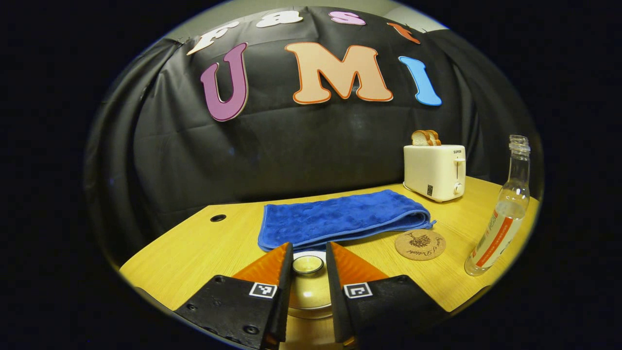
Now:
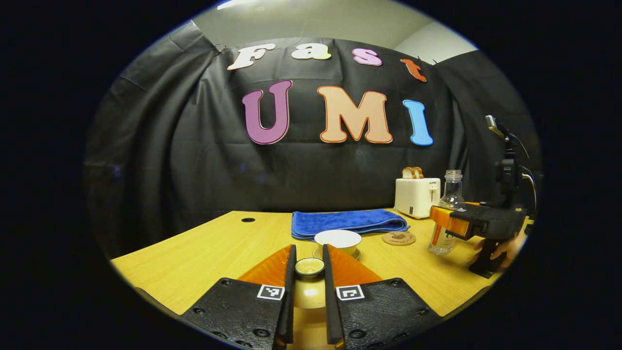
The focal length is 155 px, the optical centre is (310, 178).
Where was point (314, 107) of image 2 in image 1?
[283, 67]
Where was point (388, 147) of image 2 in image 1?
[389, 106]
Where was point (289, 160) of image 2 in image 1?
[259, 135]
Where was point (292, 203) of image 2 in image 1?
[272, 188]
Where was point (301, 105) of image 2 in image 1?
[266, 67]
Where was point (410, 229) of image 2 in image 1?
[435, 225]
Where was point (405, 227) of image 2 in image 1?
[427, 222]
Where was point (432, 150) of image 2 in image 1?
[442, 112]
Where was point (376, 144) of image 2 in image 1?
[372, 103]
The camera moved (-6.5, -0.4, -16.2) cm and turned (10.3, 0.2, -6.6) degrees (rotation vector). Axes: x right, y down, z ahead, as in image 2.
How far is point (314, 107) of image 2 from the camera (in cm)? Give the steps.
In image 1: (283, 67)
Lens distortion: too large to triangulate
Estimated depth ≈ 62.5 cm
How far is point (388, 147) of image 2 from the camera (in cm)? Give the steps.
In image 1: (389, 106)
Lens distortion: too large to triangulate
Estimated depth ≈ 64.3 cm
